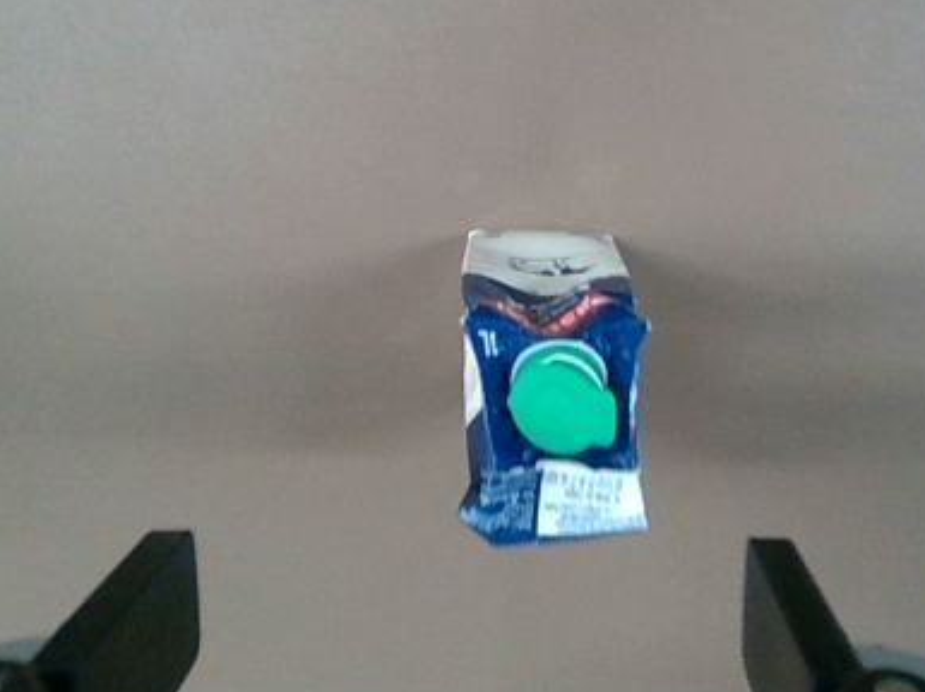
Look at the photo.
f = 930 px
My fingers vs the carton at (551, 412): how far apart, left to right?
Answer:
Compared with the fingertips, the carton at (551, 412) sits off to the side by 1.5 cm right.
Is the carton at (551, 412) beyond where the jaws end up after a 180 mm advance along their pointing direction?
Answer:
no
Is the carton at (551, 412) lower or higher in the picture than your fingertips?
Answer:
In the picture, the carton at (551, 412) appears higher than the fingertips.
